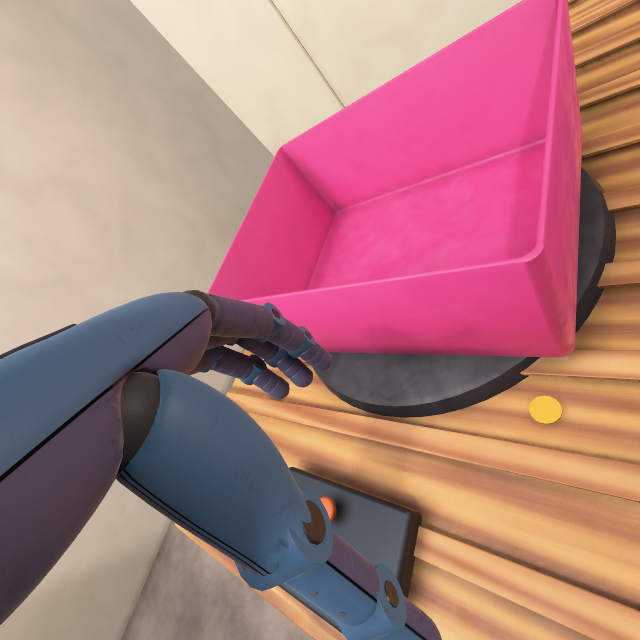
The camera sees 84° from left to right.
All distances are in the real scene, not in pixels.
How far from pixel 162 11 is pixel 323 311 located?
5.826 feet

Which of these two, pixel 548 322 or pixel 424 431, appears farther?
pixel 424 431

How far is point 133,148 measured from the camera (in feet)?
6.363

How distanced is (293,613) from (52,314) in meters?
1.715

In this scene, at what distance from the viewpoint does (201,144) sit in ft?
7.336

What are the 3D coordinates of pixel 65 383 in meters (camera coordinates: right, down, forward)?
(-0.049, 0.012, 0.068)

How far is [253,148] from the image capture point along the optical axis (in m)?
2.529

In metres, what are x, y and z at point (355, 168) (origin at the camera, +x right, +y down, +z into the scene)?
(0.079, -0.338, 0.785)

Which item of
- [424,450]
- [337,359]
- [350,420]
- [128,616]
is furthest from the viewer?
[128,616]

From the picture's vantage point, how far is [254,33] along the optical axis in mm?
1466

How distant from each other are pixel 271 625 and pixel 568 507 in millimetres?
1397

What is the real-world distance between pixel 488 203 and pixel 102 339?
0.665 metres

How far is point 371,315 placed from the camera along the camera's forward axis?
18.33 inches

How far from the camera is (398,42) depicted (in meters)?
1.336

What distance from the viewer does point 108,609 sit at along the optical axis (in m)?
1.752

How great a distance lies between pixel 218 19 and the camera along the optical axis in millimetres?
1460

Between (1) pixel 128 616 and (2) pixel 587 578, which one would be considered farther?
(1) pixel 128 616

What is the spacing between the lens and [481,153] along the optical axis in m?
0.658

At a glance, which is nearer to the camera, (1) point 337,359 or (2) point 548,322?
(2) point 548,322

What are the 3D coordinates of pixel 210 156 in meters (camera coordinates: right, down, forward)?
(-0.708, -1.057, 2.278)

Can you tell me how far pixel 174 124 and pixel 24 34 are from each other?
0.707 m

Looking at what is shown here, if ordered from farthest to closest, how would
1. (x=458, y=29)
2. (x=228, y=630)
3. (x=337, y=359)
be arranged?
1. (x=228, y=630)
2. (x=458, y=29)
3. (x=337, y=359)

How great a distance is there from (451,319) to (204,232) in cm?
208.7
